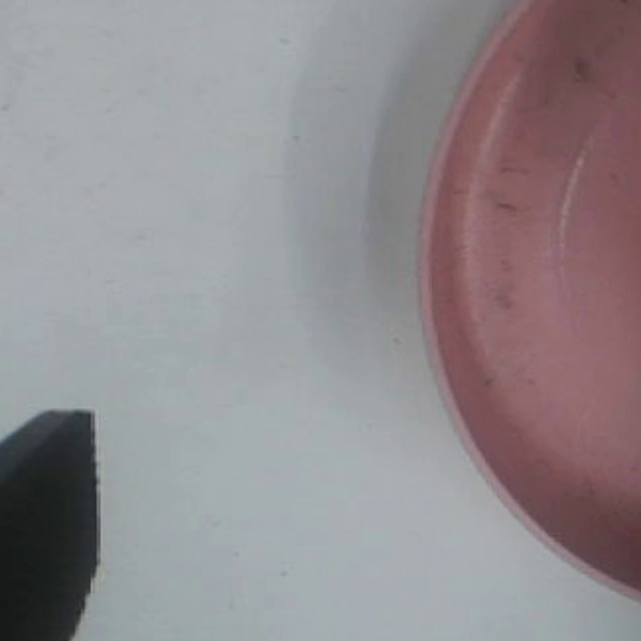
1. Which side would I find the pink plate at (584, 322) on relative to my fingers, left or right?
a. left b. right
b
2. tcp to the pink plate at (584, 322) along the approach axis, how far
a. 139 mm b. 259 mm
a
